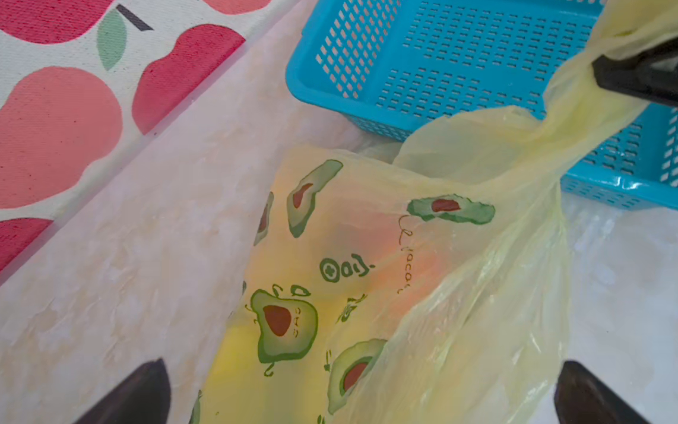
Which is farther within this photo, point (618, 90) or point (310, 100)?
point (310, 100)

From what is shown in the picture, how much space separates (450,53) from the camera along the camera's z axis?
0.42 meters

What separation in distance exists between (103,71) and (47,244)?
0.21m

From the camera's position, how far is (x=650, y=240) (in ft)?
1.04

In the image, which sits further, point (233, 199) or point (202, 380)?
point (233, 199)

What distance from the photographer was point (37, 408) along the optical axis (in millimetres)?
444

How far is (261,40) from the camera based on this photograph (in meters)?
0.52

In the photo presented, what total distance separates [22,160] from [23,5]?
171 millimetres

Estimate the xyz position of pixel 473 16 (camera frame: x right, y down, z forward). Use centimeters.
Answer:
(15.6, -21.2, 42.9)

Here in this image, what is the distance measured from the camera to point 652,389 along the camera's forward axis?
0.29 m

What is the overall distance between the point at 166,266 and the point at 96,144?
19.5cm

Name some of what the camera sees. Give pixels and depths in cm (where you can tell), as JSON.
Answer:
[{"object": "bag", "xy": [341, 328]}, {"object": "basket", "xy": [353, 8], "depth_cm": 38.9}]

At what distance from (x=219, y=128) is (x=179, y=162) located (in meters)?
0.06

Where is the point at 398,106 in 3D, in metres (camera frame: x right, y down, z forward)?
(0.065, -0.110, 0.423)

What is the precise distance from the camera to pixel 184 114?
51.7cm

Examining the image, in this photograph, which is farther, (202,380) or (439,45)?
(439,45)

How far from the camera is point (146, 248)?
46.8 cm

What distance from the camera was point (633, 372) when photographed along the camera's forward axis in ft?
0.98
